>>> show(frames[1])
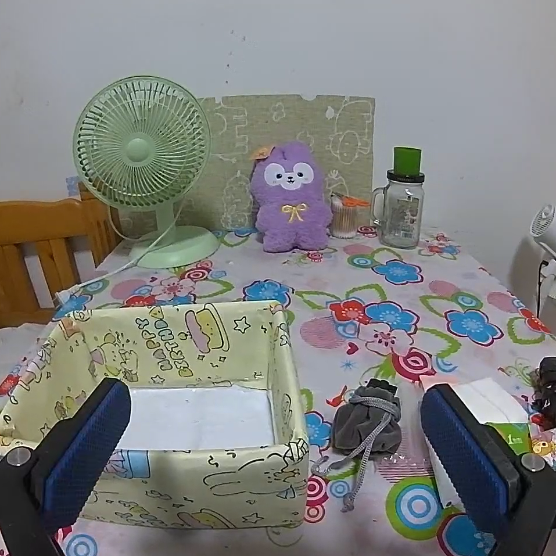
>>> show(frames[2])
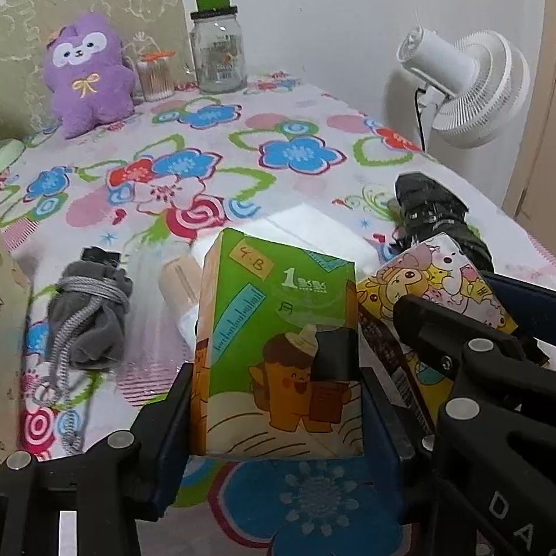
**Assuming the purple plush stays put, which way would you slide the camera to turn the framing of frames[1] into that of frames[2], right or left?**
Right.

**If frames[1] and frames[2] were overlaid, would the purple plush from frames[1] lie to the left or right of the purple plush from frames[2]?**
Right.

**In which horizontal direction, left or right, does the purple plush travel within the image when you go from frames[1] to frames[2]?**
Left.

